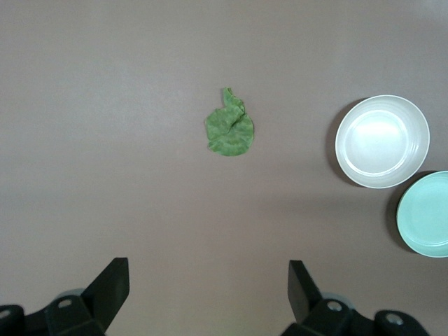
* **the lettuce measured width (centimeters):** 10.8
* **the beige plate z-depth (centimeters):** 58.3
* **the lettuce distance from lens (centimeters):** 59.0
